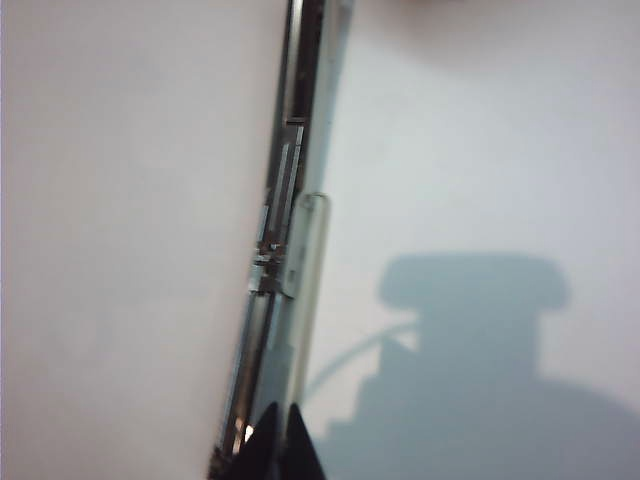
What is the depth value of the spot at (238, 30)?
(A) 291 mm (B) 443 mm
A

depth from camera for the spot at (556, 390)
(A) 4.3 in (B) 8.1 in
B

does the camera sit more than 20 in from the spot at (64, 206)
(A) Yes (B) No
B

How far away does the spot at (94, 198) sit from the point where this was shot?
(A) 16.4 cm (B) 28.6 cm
B

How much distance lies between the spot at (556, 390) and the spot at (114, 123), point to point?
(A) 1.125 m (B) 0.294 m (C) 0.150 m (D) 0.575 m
B

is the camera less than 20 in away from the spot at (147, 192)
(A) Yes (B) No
A

